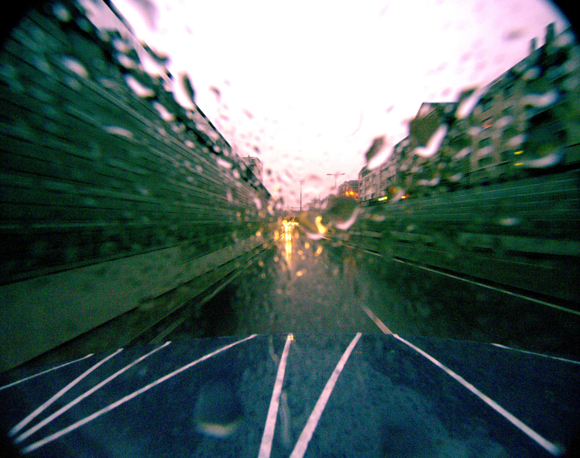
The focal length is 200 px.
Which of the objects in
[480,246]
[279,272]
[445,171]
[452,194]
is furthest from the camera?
[445,171]

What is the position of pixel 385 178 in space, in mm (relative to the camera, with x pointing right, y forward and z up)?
(27191, 58695, 15083)

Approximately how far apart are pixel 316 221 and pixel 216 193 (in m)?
41.0

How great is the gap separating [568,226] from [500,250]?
12.1 ft

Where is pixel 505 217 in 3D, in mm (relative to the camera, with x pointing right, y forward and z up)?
(14077, 13386, 902)

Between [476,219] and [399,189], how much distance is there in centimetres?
4101

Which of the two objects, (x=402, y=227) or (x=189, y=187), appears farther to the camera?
(x=402, y=227)

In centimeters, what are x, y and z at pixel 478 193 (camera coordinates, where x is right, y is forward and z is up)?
(1407, 1532, 283)

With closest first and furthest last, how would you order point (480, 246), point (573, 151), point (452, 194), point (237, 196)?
point (237, 196), point (480, 246), point (452, 194), point (573, 151)

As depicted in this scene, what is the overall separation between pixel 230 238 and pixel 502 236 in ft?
57.1

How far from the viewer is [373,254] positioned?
12.1m

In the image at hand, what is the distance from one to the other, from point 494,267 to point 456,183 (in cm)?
2828

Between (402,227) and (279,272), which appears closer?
(279,272)

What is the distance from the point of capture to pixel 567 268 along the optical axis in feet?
33.6

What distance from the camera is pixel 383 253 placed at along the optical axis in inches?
469

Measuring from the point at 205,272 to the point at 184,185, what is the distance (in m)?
2.78

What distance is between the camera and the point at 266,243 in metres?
21.6

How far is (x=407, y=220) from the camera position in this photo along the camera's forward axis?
2490cm

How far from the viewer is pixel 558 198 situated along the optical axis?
10.7m

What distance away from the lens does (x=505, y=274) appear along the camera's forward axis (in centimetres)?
1325

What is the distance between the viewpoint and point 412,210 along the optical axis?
2393 centimetres

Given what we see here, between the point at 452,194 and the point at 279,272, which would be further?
the point at 452,194

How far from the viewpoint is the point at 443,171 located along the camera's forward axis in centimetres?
3699
